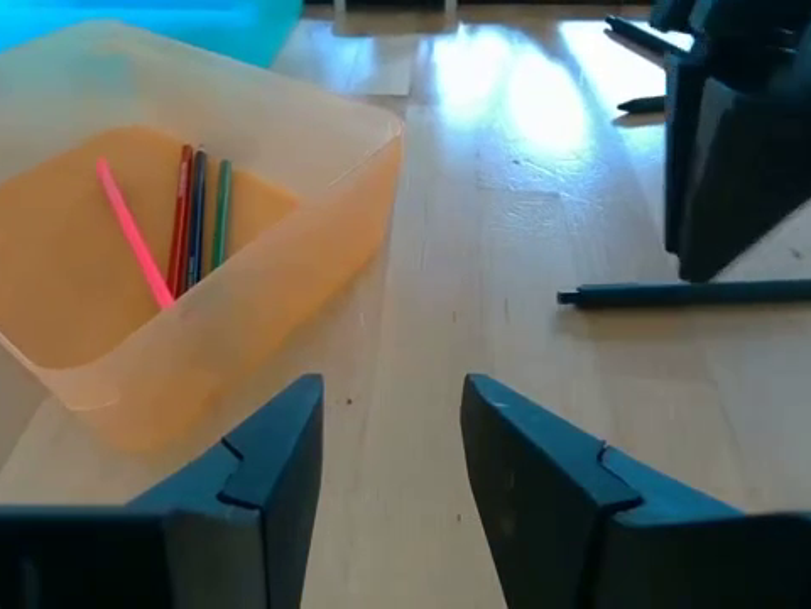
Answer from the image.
Tell me the distance from the camera to the dark pencil @ <796, 290>. Report lengths in metres. Just the number. 0.252
What side-to-side motion aligns the claw with the red pencil @ <179, 239>, in metres? 0.100 left
What is the projected distance from the fingertips to the pink stick along the approach direction, in metres? Just the number. 0.204
How far ahead of your fingertips is the red pencil @ <179, 239>, counting only the way the gripper faces, in metres? Just the number. 0.196
In this wrist-cam shot, is the dark pencil @ <796, 290> right of the fingers? Yes
Operator check: the pink stick left or right of TCP? left
